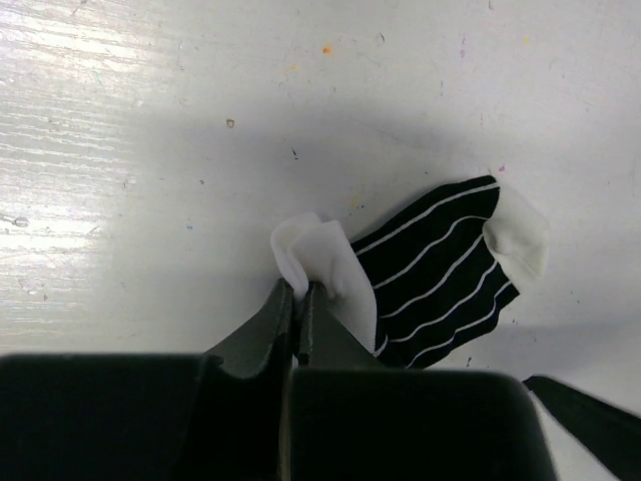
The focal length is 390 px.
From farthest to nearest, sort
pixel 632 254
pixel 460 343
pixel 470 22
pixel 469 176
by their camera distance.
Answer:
pixel 632 254 > pixel 460 343 > pixel 469 176 > pixel 470 22

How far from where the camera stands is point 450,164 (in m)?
0.171

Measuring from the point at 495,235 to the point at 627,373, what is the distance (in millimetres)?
174

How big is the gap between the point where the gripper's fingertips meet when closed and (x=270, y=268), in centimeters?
1.8

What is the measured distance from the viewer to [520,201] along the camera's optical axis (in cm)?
18.7

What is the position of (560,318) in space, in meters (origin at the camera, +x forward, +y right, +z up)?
(0.225, 0.140, -0.044)

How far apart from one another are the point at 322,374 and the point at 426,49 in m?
0.153

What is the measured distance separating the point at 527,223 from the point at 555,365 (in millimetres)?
105

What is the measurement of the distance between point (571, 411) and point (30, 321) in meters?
0.193

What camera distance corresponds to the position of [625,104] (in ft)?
0.633

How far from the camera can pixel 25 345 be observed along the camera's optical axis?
0.137m

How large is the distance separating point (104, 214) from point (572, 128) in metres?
0.208

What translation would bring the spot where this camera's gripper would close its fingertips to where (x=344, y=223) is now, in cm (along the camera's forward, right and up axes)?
(1.4, 1.6, 2.6)

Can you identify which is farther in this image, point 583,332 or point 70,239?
point 583,332

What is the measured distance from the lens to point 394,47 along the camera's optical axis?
14.8cm

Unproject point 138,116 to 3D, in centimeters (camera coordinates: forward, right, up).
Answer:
(12.8, -5.9, 4.1)

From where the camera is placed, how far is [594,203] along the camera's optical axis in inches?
8.12

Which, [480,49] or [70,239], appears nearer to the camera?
[70,239]

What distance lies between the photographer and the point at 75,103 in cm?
12.1

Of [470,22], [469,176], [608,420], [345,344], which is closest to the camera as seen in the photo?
[345,344]

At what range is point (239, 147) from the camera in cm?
14.1

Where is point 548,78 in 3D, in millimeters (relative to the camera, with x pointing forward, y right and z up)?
(174, 103, 74)

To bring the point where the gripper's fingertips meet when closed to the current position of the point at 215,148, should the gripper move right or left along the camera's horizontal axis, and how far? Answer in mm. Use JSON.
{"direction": "left", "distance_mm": 31}

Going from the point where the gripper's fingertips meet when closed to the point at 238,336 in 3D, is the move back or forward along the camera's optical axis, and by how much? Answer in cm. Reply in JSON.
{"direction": "back", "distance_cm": 5.9}

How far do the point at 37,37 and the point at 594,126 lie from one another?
231mm

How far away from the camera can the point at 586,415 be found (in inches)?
5.26

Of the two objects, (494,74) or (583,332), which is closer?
(494,74)
